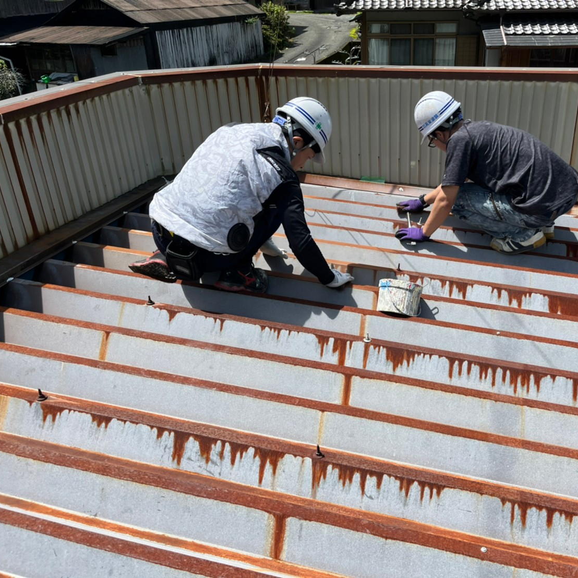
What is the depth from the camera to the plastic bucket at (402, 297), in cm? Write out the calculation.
Edges: (377, 298), (421, 298)
Real span across the line of sight ~ 25.5 cm
Span in pixels = 421 - 377 = 44 px
Focal length ~ 570 px
Depth = focal length * real span / span in pixels = 570 * 25.5 / 44 = 330.3 cm
